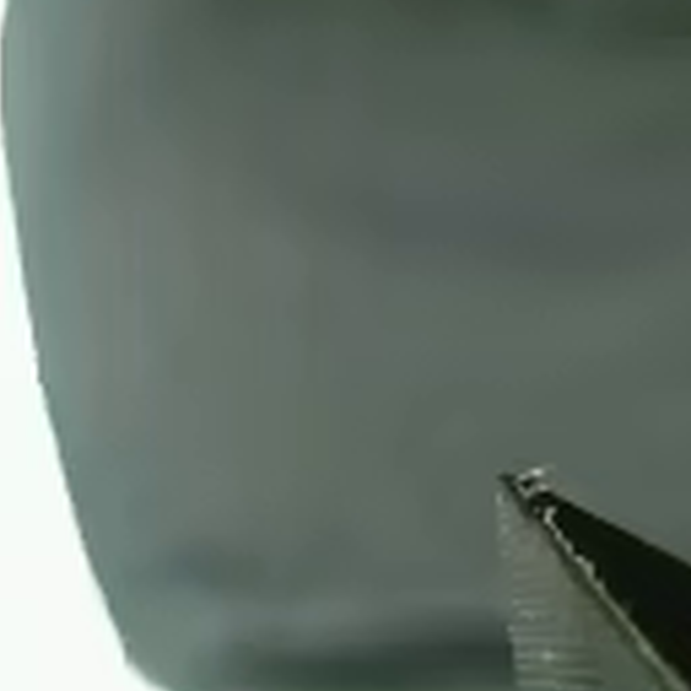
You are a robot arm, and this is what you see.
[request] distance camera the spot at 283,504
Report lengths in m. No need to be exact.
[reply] 0.28 metres
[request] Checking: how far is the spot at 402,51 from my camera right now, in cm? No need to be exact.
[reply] 21 centimetres
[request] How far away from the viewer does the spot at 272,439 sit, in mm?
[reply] 265 millimetres
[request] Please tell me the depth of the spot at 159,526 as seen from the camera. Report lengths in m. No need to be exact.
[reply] 0.28 metres
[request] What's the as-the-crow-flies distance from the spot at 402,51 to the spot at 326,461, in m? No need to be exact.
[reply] 0.10 metres
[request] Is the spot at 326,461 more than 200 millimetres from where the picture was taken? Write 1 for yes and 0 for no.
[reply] 1
